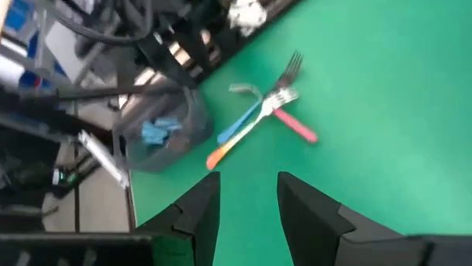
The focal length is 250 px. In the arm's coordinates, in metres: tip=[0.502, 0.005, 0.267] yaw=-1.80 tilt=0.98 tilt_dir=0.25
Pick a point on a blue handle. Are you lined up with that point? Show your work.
Blue handle: pixel (224, 135)
Going straight down, the gripper lands at: (358, 238)
Offset right in the picture ≈ -0.181 m
Offset up in the picture ≈ 0.186 m
Picture right, in the arm's axes = (cos(yaw), sin(yaw)) = (cos(-1.80), sin(-1.80)) = (-0.227, -0.974)
Picture up, in the arm's axes = (-sin(yaw), cos(yaw)) = (0.974, -0.227)
Move = offset right × picture right + offset up × picture up = -0.181 × (-0.227, -0.974) + 0.186 × (0.974, -0.227) = (0.222, 0.134) m
Target = tip + move = (0.502, 0.005) + (0.222, 0.134) = (0.724, 0.139) m
Length of the move = √(0.222² + 0.134²) = 0.259 m
Lined up (within 0.02 m)? 0.259 ≥ 0.02, so no
